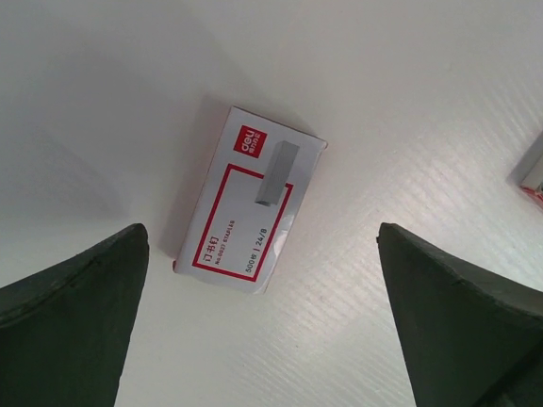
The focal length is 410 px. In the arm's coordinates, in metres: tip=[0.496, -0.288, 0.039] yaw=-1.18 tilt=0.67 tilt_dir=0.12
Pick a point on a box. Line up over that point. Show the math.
Box: pixel (266, 154)
Where the gripper would land: (257, 223)
Offset right in the picture: about 0.004 m
Offset up in the picture: about 0.028 m
Picture right, in the arm's axes = (cos(yaw), sin(yaw)) = (cos(-1.18), sin(-1.18)) = (0.381, -0.925)
Picture up, in the arm's axes = (-sin(yaw), cos(yaw)) = (0.925, 0.381)
Move = offset right * picture right + offset up * picture up = 0.004 * (0.381, -0.925) + 0.028 * (0.925, 0.381) = (0.027, 0.007) m
Goal = tip + move = (0.496, -0.288) + (0.027, 0.007) = (0.523, -0.281) m
Length of the move = sqrt(0.027^2 + 0.007^2) = 0.028 m
Lined up already (within 0.02 m)? 0.028 >= 0.02, so no
